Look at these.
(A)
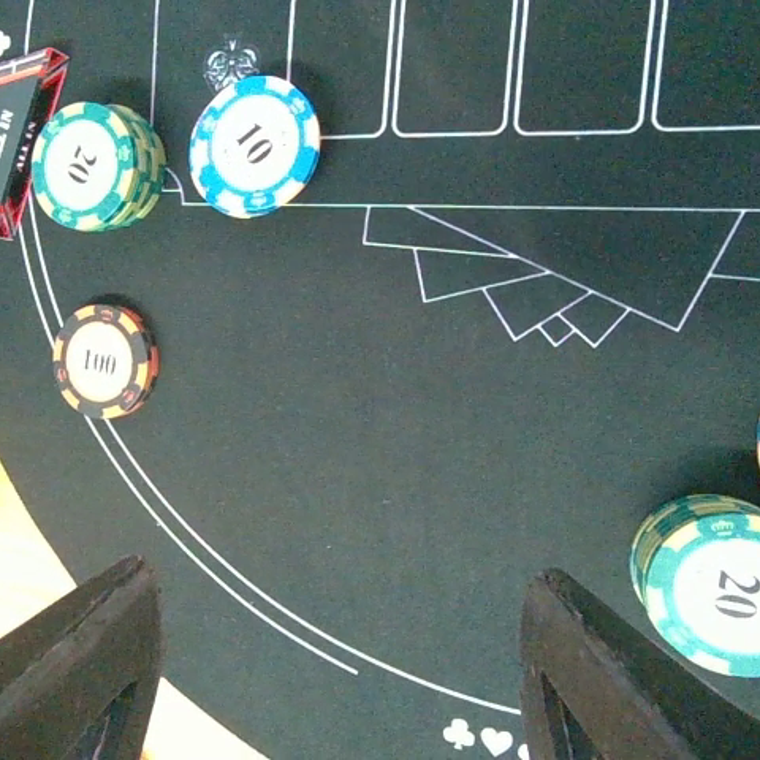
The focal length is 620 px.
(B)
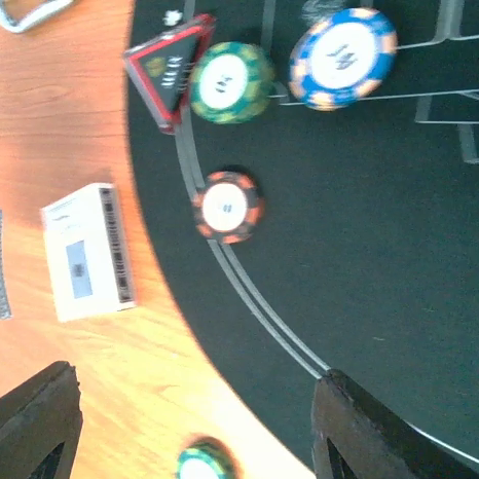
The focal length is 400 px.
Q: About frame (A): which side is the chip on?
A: left
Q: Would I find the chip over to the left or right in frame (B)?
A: right
